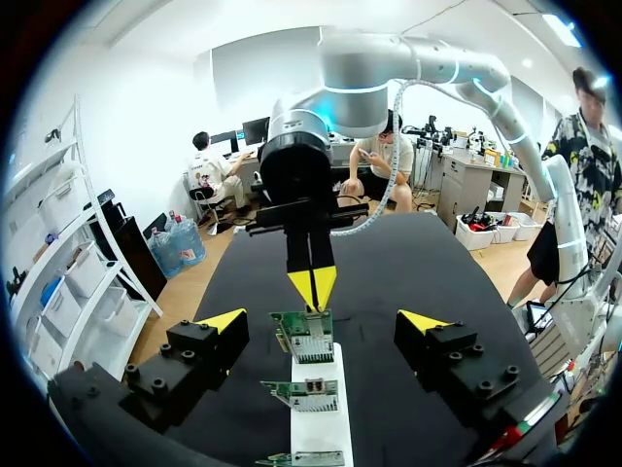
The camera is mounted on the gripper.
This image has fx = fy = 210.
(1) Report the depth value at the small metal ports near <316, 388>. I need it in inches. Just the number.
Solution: 5.8
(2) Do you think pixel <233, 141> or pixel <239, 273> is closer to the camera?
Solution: pixel <239, 273>
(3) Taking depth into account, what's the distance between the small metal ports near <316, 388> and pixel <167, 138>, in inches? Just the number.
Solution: 112.0
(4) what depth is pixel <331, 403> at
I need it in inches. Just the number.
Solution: 6.8
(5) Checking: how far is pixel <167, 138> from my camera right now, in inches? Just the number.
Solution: 70.1
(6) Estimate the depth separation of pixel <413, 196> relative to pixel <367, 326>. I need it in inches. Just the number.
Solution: 86.0
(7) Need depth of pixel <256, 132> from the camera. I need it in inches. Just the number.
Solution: 95.7
